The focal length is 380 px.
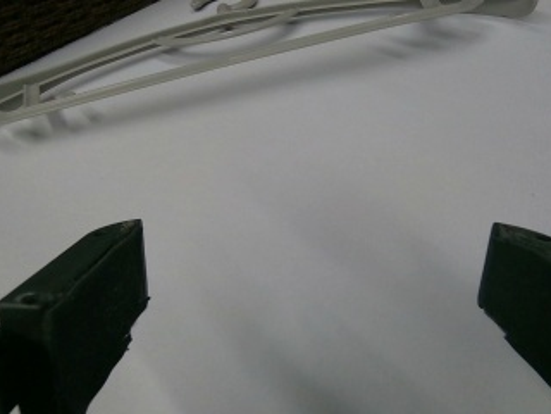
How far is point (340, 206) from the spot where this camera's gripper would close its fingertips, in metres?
0.07

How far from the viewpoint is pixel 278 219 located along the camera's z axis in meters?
0.18

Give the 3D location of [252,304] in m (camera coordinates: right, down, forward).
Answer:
(-0.010, 0.041, 0.157)

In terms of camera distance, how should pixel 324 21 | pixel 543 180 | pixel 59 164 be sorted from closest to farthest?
pixel 543 180
pixel 59 164
pixel 324 21

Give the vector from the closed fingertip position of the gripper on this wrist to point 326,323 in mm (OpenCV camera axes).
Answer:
(11, 39, 35)

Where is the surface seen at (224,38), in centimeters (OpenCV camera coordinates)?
(-4.2, -14.0, 31.0)

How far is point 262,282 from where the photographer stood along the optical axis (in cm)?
16.3

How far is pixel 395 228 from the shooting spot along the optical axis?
0.560 feet

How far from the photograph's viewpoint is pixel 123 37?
354 millimetres

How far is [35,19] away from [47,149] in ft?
0.52

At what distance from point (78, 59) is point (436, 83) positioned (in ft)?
0.87

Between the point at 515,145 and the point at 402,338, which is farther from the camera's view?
the point at 515,145

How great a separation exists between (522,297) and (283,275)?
98 millimetres

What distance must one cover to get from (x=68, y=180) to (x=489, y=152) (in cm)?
24.0

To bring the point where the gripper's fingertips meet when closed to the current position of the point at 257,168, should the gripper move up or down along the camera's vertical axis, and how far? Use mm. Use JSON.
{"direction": "up", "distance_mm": 28}

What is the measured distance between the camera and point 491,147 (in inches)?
7.62

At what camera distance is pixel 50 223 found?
206mm

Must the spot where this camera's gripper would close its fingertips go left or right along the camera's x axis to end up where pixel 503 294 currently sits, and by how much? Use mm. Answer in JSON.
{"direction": "right", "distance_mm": 44}

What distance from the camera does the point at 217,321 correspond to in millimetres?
155

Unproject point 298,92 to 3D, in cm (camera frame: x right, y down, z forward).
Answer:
(1.6, -7.6, 25.0)

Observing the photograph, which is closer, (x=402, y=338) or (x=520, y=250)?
(x=520, y=250)

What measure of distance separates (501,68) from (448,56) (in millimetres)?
34

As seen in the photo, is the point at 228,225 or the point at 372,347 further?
the point at 228,225

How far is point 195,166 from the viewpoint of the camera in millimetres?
218

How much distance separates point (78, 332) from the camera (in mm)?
63

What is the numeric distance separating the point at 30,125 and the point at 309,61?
0.21 metres

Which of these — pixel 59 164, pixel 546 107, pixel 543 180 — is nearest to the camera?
pixel 543 180
